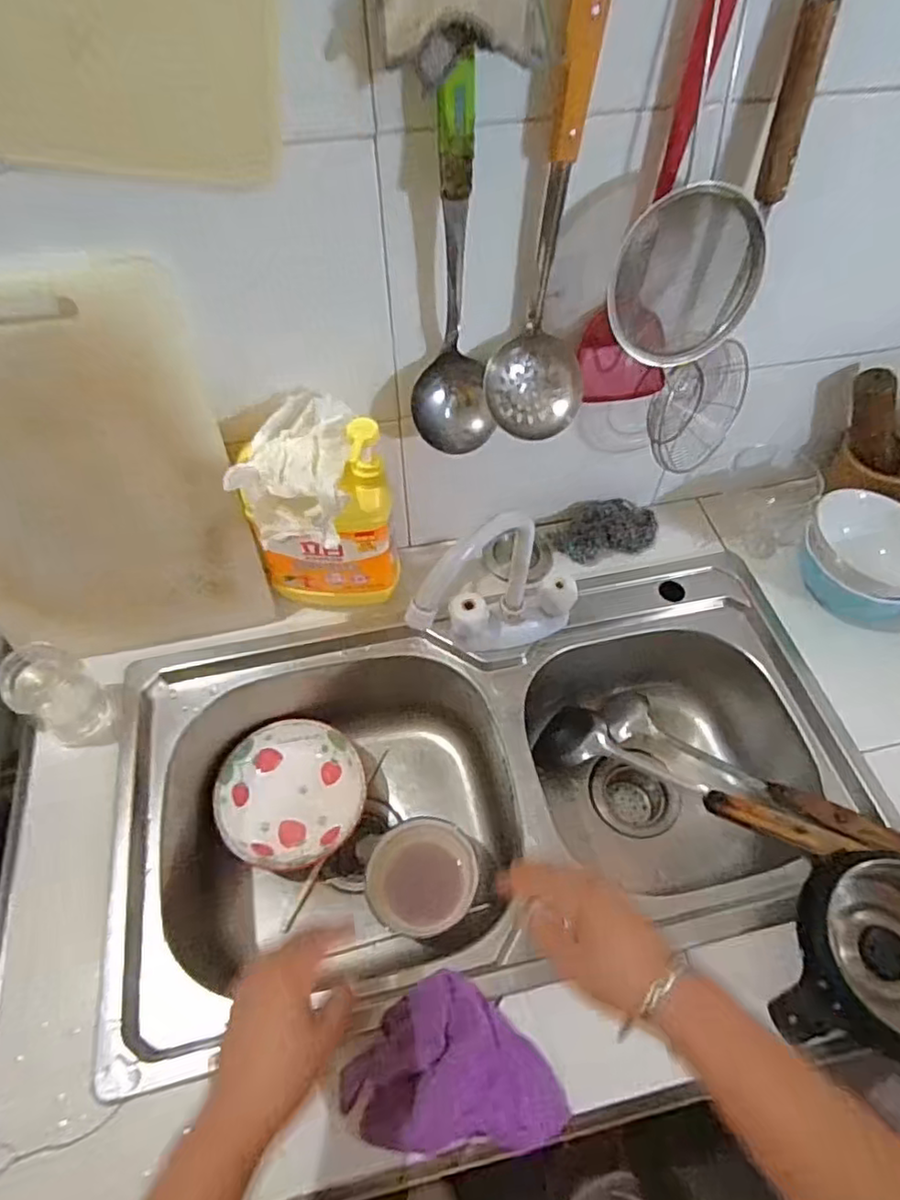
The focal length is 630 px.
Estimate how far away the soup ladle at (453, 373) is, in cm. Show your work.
Endpoints: (438, 86), (459, 456)
True span ≈ 30.0 cm
Span in the image = √((459 - 438)² + (456 - 86)²) = 371 px
Distance = focal length · true span / span in the image = 630 · 30.0 / 371 = 50.9 cm
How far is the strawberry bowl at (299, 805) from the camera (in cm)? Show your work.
Endpoints: (290, 718), (289, 872)
True span ≈ 18.8 cm
Span in the image = √((290 - 289)² + (872 - 718)²) = 154 px
Distance = focal length · true span / span in the image = 630 · 18.8 / 154 = 76.9 cm
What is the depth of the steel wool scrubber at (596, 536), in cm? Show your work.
Endpoints: (550, 541), (656, 517)
True span ≈ 13.8 cm
Span in the image = √((656 - 550)² + (541 - 517)²) = 109 px
Distance = focal length · true span / span in the image = 630 · 13.8 / 109 = 79.8 cm
